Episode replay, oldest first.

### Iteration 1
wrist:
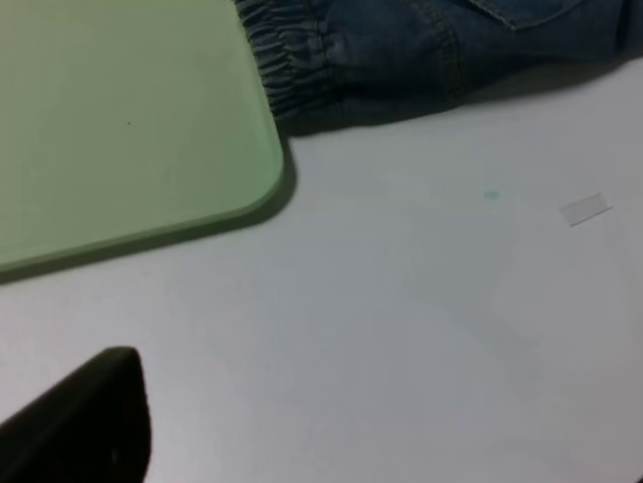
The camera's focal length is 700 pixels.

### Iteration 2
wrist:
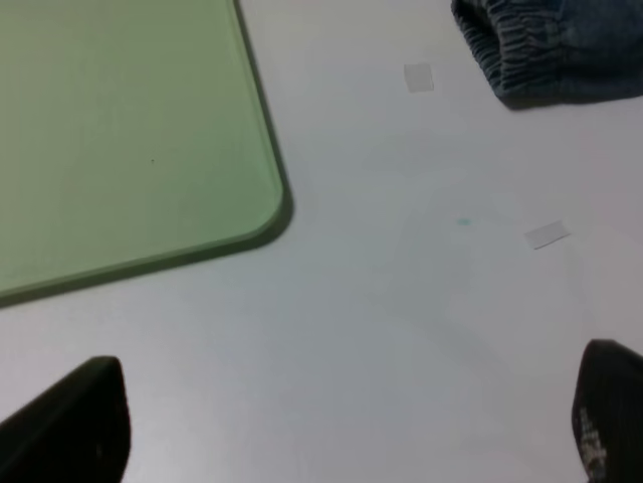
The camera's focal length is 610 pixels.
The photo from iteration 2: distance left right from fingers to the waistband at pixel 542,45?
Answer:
11.5 centimeters right

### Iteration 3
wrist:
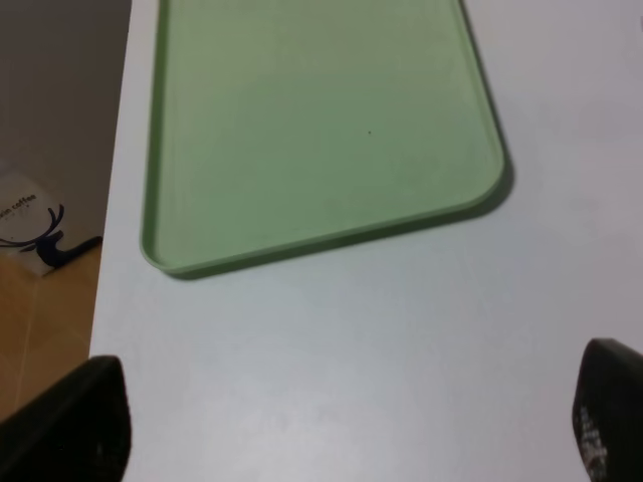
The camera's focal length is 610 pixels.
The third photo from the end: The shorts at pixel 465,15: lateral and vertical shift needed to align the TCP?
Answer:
4.3 centimeters right and 2.9 centimeters up
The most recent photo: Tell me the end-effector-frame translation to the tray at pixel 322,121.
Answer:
0.4 centimeters left, 0.3 centimeters up and 24.6 centimeters forward
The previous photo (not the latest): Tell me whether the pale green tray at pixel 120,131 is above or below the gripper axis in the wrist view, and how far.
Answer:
0.1 centimeters up
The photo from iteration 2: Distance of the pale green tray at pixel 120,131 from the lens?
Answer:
33.5 centimeters
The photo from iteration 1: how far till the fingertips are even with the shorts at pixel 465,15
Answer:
26.7 centimeters
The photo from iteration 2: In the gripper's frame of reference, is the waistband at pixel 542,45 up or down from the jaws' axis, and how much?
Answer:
4.4 centimeters up
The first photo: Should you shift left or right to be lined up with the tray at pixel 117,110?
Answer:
left
